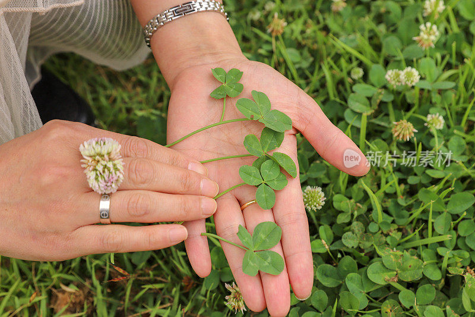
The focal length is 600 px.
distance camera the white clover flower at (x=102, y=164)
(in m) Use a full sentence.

The camera sees the white clover flower at (x=102, y=164) at a depth of 0.376 m.

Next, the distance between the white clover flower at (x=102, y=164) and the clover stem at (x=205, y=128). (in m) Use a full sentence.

The Euclidean distance from the white clover flower at (x=102, y=164) to the clover stem at (x=205, y=128) measures 0.079 m.

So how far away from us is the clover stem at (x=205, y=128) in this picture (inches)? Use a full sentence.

In this image, the depth of the clover stem at (x=205, y=128) is roughly 16.4 in.

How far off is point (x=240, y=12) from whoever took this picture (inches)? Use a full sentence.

The camera is separated from point (x=240, y=12) by 24.6 in.

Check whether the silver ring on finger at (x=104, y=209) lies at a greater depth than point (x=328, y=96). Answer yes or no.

No.

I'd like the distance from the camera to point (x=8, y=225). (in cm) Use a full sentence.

Point (x=8, y=225) sits 38.0 cm from the camera.

